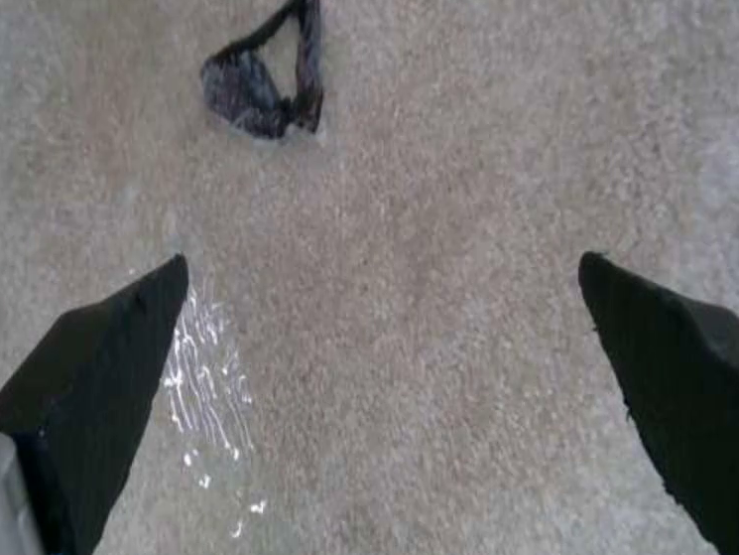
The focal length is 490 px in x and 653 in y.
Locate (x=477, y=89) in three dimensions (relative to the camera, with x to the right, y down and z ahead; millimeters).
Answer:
(50, -65, 227)

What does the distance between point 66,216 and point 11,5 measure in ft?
0.261

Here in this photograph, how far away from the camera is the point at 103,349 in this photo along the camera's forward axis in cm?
8.4

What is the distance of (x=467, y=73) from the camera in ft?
0.744

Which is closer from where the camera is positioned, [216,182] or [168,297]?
[168,297]

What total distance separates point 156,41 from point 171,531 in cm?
18.0

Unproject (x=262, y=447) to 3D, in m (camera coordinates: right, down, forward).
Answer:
(-0.053, 0.063, 0.235)

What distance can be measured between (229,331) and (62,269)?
86mm

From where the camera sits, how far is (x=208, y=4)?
0.224 meters

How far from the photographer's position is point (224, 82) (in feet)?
0.732

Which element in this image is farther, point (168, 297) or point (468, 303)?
point (468, 303)

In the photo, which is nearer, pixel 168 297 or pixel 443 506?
pixel 168 297

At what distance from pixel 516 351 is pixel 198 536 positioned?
170 millimetres

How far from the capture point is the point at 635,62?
22.7 centimetres

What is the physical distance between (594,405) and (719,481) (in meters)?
0.160

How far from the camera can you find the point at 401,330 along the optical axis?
0.764 feet

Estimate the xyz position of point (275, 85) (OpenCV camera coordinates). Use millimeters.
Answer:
(-44, -67, 225)

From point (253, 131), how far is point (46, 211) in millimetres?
107

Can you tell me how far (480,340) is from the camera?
0.233m

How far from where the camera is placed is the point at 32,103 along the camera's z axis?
0.740 feet

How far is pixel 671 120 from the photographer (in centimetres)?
22.9
